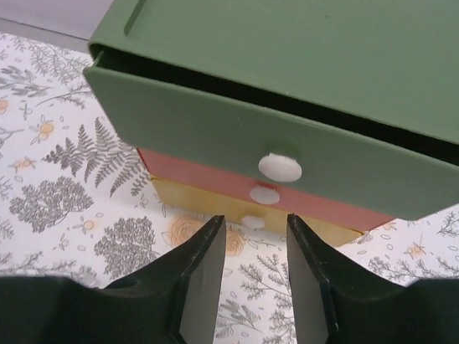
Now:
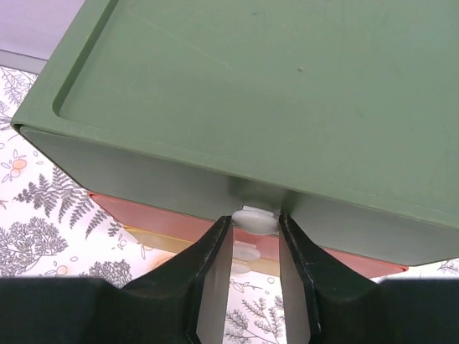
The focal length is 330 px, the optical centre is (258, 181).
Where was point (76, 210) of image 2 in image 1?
[101, 171]
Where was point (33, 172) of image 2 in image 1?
[59, 136]
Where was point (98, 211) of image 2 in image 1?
[121, 172]
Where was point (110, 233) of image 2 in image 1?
[133, 193]
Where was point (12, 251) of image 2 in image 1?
[42, 206]
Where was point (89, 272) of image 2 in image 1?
[113, 227]
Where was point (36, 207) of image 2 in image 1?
[63, 167]
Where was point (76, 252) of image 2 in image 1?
[101, 209]
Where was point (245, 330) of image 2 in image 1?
[260, 282]
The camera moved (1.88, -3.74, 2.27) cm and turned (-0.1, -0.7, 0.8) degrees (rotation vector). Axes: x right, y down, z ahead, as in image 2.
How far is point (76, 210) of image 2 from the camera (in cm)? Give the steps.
Same point in image 1: (101, 171)
Lens distortion: small
With the camera's turn undone = (101, 171) rotated by (0.1, 0.7, -0.8) degrees = (106, 173)
Disparity in y = 173 - 210 = -37 px
Pixels from centre = 173 - 181 = -8 px
Depth = (focal length * move down - pixels from centre * move ahead) / disparity = (330 * (-3.74) - (-8) * 2.27) / (-37) = (-1234.2 - (-18.16)) / (-37) = -1216.04 / (-37) = 32.9 cm
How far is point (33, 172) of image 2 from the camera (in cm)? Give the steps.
Same point in image 1: (59, 136)
Lens distortion: small
With the camera's turn undone = (59, 136) rotated by (0.1, 0.7, -0.8) degrees = (64, 138)
Disparity in y = 138 - 172 = -34 px
Pixels from centre = 138 - 181 = -43 px
Depth = (focal length * move down - pixels from centre * move ahead) / disparity = (330 * (-3.74) - (-43) * 2.27) / (-34) = (-1234.2 - (-97.61)) / (-34) = -1136.59 / (-34) = 33.4 cm
